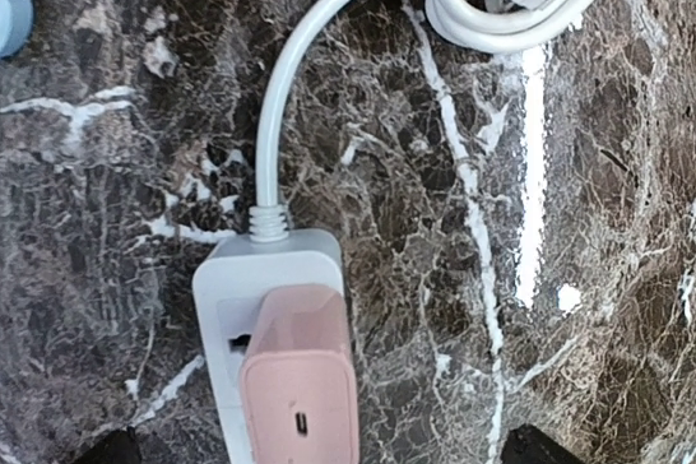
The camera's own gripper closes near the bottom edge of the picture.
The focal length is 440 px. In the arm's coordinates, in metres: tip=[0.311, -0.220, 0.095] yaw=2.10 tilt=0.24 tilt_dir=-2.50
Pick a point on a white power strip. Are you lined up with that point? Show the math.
White power strip: at (221, 304)
Spot straight below the gripper: (329, 440)
Error right in the picture ≈ -0.035 m
Error up in the picture ≈ 0.022 m
Picture right, in the arm's axes = (cos(yaw), sin(yaw)) = (cos(2.10), sin(2.10)) = (-0.505, 0.863)
Picture up, in the arm's axes = (-sin(yaw), cos(yaw)) = (-0.863, -0.505)
Move = error right × picture right + error up × picture up = -0.035 × (-0.505, 0.863) + 0.022 × (-0.863, -0.505) = (-0.001, -0.041) m
Target = tip + move = (0.311, -0.220) + (-0.001, -0.041) = (0.310, -0.261) m
Distance to move = √((-0.001)² + (-0.041)²) = 0.041 m
Lined up (within 0.02 m)? 0.041 ≥ 0.02, so no
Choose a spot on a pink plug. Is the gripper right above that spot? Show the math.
Pink plug: at (298, 386)
Spot straight below the gripper: (329, 440)
Error right in the picture ≈ -0.007 m
Error up in the picture ≈ 0.017 m
Picture right, in the arm's axes = (cos(yaw), sin(yaw)) = (cos(2.10), sin(2.10)) = (-0.505, 0.863)
Picture up, in the arm's axes = (-sin(yaw), cos(yaw)) = (-0.863, -0.505)
Move = error right × picture right + error up × picture up = -0.007 × (-0.505, 0.863) + 0.017 × (-0.863, -0.505) = (-0.011, -0.015) m
Target = tip + move = (0.311, -0.220) + (-0.011, -0.015) = (0.300, -0.235) m
Distance to move = √((-0.011)² + (-0.015)²) = 0.019 m
Lined up (within 0.02 m)? 0.019 < 0.02, so yes
